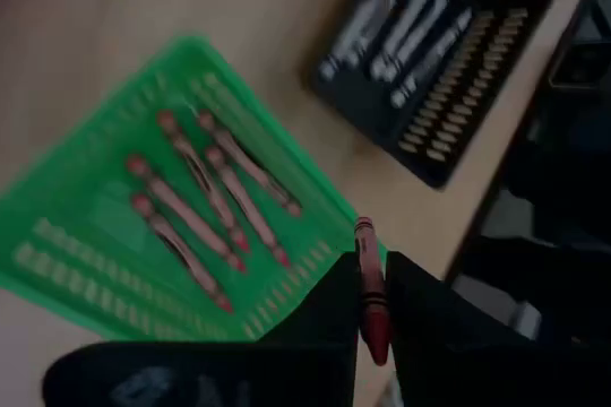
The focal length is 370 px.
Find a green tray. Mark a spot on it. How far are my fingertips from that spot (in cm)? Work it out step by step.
Where the fingertips would meet: at (372, 270), depth ≈ 11.0 cm
Green tray: at (70, 250), depth ≈ 16.5 cm
Forward = object depth − fingertip depth = 16.5 − 11.0 = 5.5 cm
Right of the fingertips ≈ -13.1 cm
Down from the fingertips ≈ 0.1 cm
Distance = √(forward² + right² + down²) = √(5.5² + (-13.1)² + 0.1²) = 14.2 cm
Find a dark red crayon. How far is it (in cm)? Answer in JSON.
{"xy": [375, 323], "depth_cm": 8.3}
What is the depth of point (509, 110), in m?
0.318
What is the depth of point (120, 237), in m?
0.191
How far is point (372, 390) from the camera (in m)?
0.328
